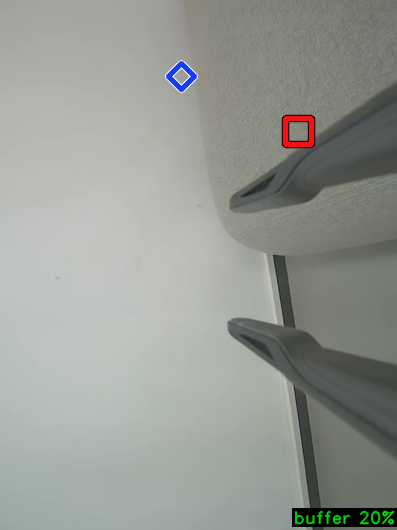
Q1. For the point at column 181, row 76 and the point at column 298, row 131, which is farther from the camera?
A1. the point at column 181, row 76

